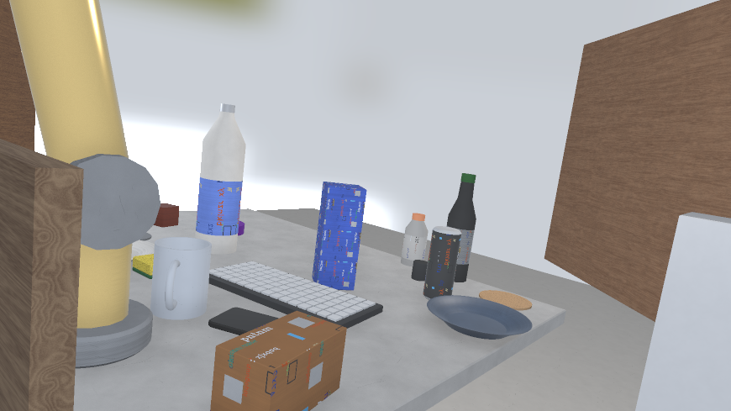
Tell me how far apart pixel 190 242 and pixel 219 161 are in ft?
0.976

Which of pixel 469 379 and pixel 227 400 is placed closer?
pixel 227 400

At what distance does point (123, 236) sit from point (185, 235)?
63.1cm

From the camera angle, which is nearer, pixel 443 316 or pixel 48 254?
pixel 48 254

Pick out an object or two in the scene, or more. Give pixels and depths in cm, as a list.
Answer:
- box (277, 369): 42.3 cm
- can (442, 261): 87.0 cm
- coaster (507, 299): 94.2 cm
- cube (167, 215): 118.8 cm

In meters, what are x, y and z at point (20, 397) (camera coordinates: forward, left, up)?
(0.240, 0.172, -0.096)

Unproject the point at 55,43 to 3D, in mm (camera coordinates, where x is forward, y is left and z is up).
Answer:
(464, 298, 156)

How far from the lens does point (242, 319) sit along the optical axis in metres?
0.673

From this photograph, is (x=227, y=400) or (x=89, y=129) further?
(x=89, y=129)

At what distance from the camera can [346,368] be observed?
58.9cm

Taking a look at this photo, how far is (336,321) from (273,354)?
256 millimetres

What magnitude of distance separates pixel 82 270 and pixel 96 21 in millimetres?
261

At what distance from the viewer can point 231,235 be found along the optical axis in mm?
1023

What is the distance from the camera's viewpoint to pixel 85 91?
485 millimetres

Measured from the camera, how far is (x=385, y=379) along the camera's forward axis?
0.575 meters

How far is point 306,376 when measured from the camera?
1.542 ft

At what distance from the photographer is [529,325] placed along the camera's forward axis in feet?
2.495

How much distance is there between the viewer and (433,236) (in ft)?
2.894
